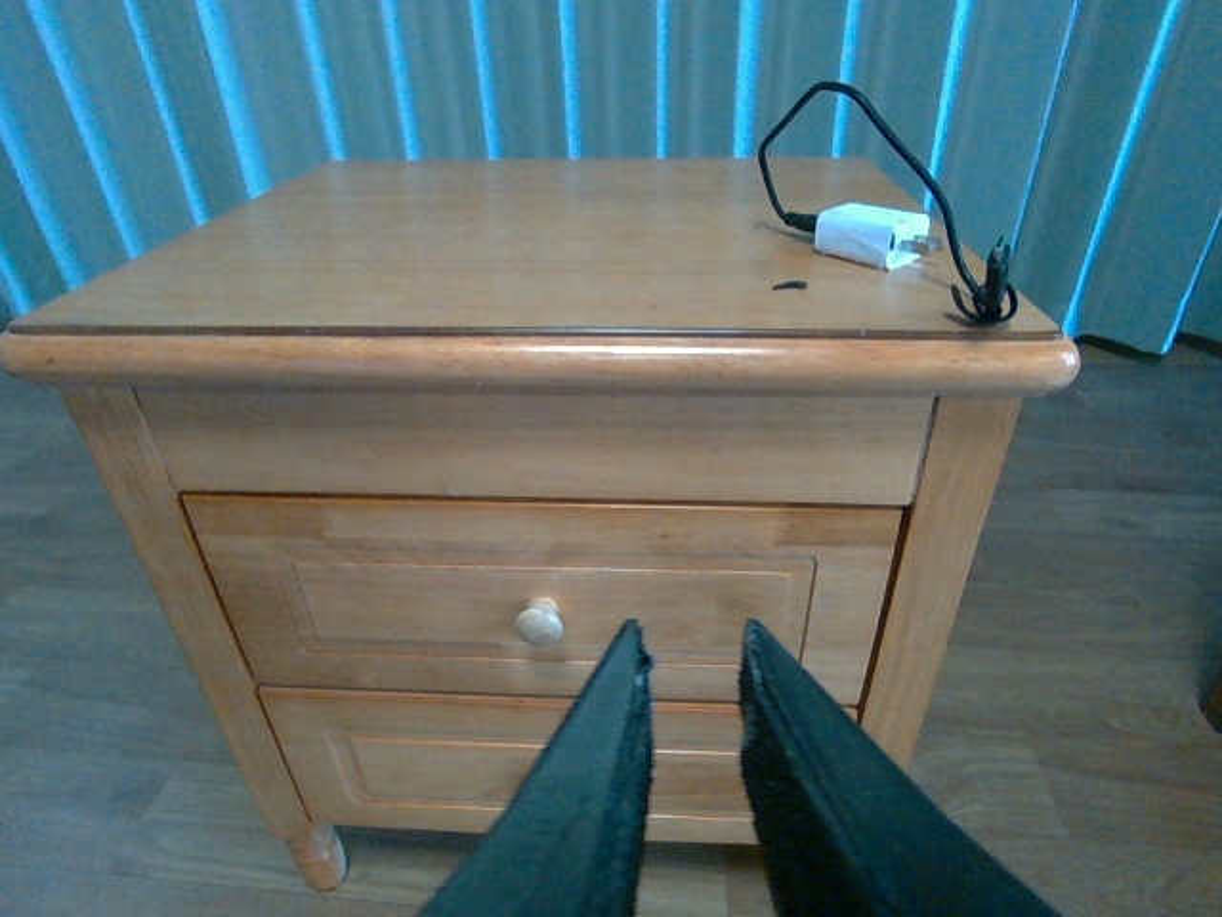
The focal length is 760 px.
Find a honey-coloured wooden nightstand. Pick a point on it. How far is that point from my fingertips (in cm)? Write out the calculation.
Where the fingertips would meet: pixel (672, 638), depth ≈ 10.0 cm
Honey-coloured wooden nightstand: pixel (426, 421), depth ≈ 35.9 cm
Ahead = object depth - fingertip depth = 35.9 - 10.0 = 25.9 cm
Right of the fingertips ≈ -9.5 cm
Down from the fingertips ≈ -4.5 cm
Distance = √(ahead² + right² + down²) = √(25.9² + (-9.5)² + (-4.5)²) = 28.0 cm
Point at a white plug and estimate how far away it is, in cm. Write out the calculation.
Position in the image: (875, 237)
Edges: (815, 227), (936, 246)
Size in pixels = √((936 - 815)² + (246 - 227)²) = 122 px
Real size ≈ 6.2 cm
Depth = focal length × real size / size in pixels = 760 × 6.2 / 122 = 38.6 cm
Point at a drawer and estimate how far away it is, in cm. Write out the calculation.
Position in the image: (346, 593)
Edges: (218, 590), (878, 607)
Size in pixels = √((878 - 218)² + (607 - 590)²) = 660 px
Real size ≈ 36.9 cm
Depth = focal length × real size / size in pixels = 760 × 36.9 / 660 = 42.5 cm
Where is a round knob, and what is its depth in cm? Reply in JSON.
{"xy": [541, 625], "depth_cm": 40.2}
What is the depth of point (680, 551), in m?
0.39
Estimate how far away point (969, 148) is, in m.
1.24
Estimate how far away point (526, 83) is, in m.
1.21
